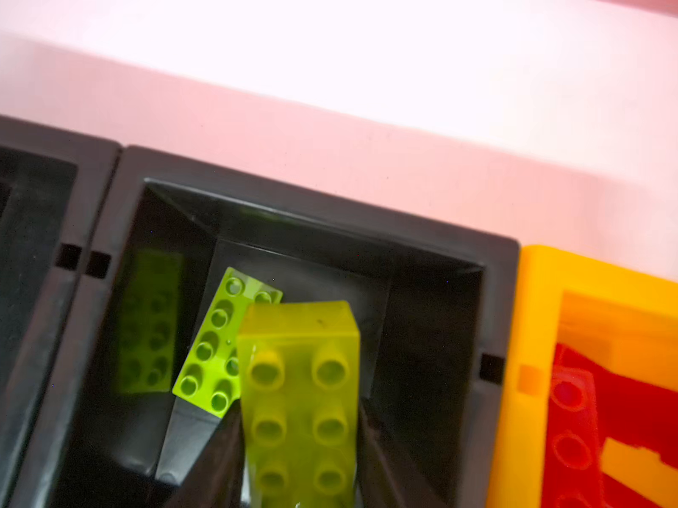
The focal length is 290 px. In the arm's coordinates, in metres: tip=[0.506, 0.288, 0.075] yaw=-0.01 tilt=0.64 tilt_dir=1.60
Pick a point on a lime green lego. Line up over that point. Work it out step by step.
Lime green lego: pixel (298, 396)
Where the gripper would land: (294, 415)
Gap right in the picture ≈ 0.002 m
Gap up in the picture ≈ 0.011 m
Picture right, in the arm's axes = (cos(yaw), sin(yaw)) = (cos(-0.01), sin(-0.01)) = (1.000, -0.010)
Picture up, in the arm's axes = (-sin(yaw), cos(yaw)) = (0.010, 1.000)
Move = gap right · picture right + gap up · picture up = 0.002 · (1.000, -0.010) + 0.011 · (0.010, 1.000) = (0.002, 0.011) m
New position = tip + move = (0.506, 0.288) + (0.002, 0.011) = (0.508, 0.299) m
Distance to move = √(0.002² + 0.011²) = 0.011 m
Lined up already (within 0.02 m)? 0.011 < 0.02, so yes
